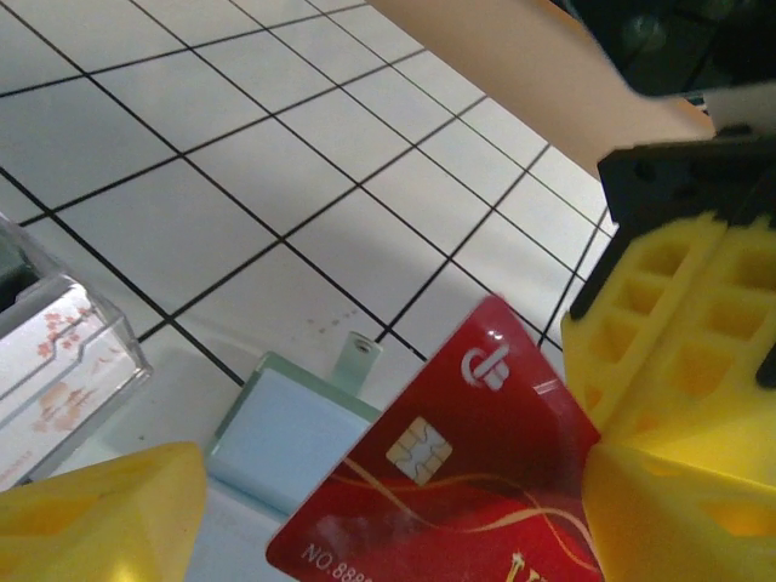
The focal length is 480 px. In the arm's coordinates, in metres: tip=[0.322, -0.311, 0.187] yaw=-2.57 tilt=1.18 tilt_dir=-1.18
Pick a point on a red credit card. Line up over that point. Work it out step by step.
Red credit card: at (461, 473)
Spot straight below the gripper: (392, 468)
Error right in the image: about 0.007 m
Error up in the image: about -0.003 m
Image right, in the arm's axes = (cos(yaw), sin(yaw)) = (cos(-2.57), sin(-2.57)) = (-0.841, -0.541)
Image up, in the arm's axes = (-sin(yaw), cos(yaw)) = (0.541, -0.841)
Move = error right * image right + error up * image up = 0.007 * (-0.841, -0.541) + (-0.003) * (0.541, -0.841) = (-0.008, -0.001) m
New position = tip + move = (0.322, -0.311) + (-0.008, -0.001) = (0.314, -0.312) m
Length of the move = sqrt((-0.008)^2 + (-0.001)^2) = 0.008 m
Lined up before the move (within 0.02 m)? 0.008 < 0.02, so yes
